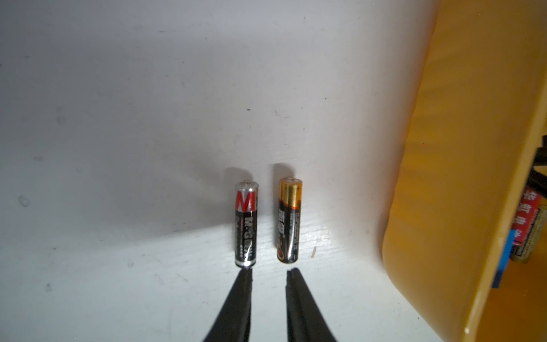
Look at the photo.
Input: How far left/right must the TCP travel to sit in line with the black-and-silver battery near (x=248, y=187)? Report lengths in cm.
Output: 1.3 centimetres left
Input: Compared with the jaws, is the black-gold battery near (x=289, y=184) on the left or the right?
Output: right
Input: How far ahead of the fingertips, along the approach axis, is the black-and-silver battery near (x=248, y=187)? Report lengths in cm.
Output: approx. 2.9 centimetres
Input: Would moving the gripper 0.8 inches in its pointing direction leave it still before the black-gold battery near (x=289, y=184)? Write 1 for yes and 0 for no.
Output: 1
